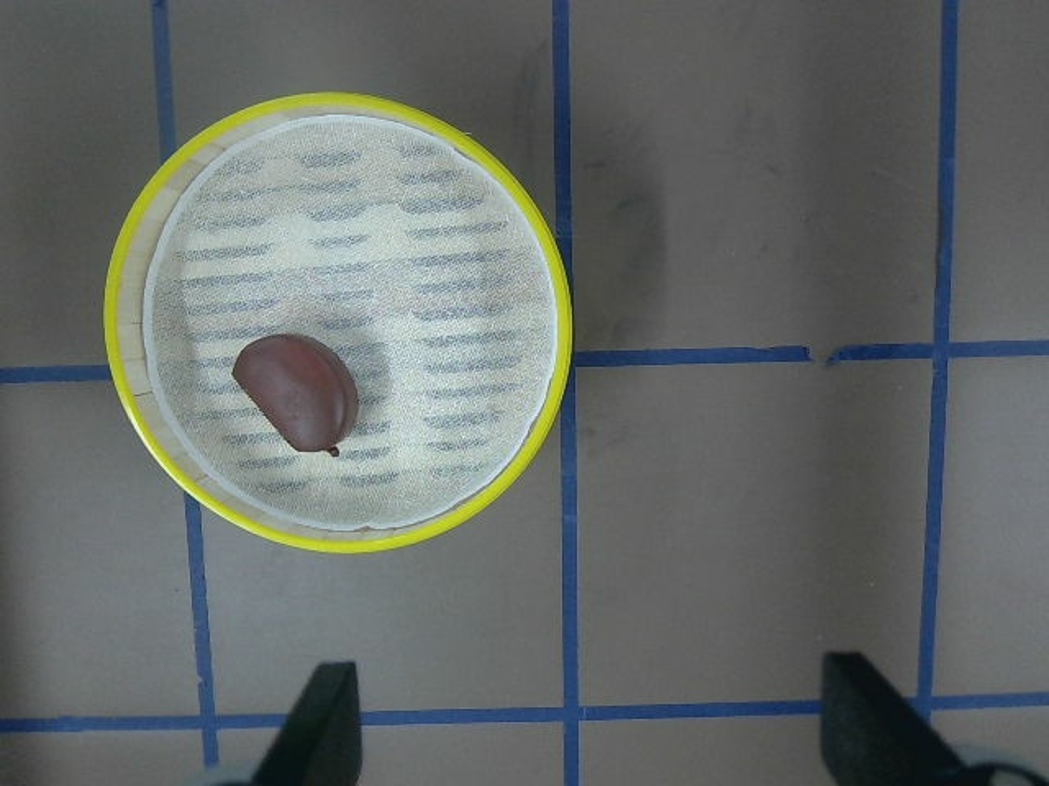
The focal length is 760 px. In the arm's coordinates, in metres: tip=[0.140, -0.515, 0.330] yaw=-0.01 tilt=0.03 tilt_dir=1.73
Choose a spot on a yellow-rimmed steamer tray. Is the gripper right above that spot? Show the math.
Yellow-rimmed steamer tray: pixel (340, 220)
Where the gripper would land: (551, 452)
Offset right in the picture ~ -0.109 m
Offset up in the picture ~ 0.135 m
Picture right, in the arm's axes = (cos(yaw), sin(yaw)) = (cos(-0.01), sin(-0.01)) = (1.000, -0.010)
Picture up, in the arm's axes = (-sin(yaw), cos(yaw)) = (0.010, 1.000)
Move = offset right * picture right + offset up * picture up = -0.109 * (1.000, -0.010) + 0.135 * (0.010, 1.000) = (-0.108, 0.136) m
Target = tip + move = (0.140, -0.515) + (-0.108, 0.136) = (0.032, -0.379) m
Distance to move = sqrt((-0.108)**2 + 0.136**2) = 0.174 m
Lined up (within 0.02 m)? 0.174 >= 0.02, so no
